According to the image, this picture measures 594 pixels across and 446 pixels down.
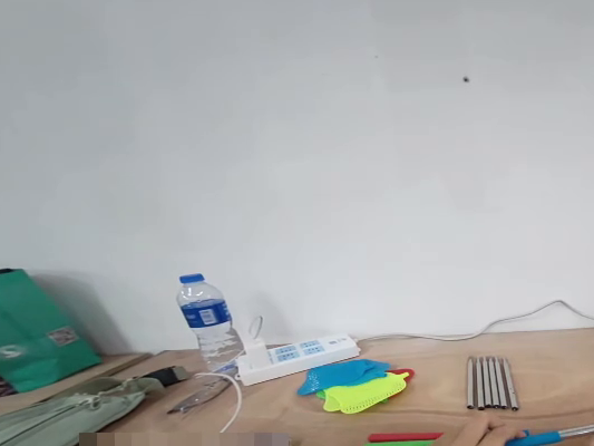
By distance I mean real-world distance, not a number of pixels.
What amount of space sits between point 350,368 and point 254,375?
15.6 centimetres

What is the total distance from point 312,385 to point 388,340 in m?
0.210

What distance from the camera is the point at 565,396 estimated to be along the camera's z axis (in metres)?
0.331

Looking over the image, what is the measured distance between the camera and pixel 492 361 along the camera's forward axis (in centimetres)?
48.0

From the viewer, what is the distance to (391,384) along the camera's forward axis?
47.4 cm

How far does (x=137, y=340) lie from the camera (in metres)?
0.951

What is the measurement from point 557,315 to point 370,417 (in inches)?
16.98

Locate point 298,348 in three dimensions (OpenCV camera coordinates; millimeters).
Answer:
(-12, 301, 683)

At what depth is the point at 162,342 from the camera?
94.3 centimetres

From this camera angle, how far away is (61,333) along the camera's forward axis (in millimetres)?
918

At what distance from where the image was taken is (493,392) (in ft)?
1.260

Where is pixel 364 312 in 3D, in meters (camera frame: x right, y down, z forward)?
(0.117, 0.234, 0.732)

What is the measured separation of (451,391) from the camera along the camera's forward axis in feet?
1.370

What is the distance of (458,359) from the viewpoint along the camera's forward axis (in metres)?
0.518

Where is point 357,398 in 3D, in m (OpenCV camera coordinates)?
(0.061, 0.311, 0.456)
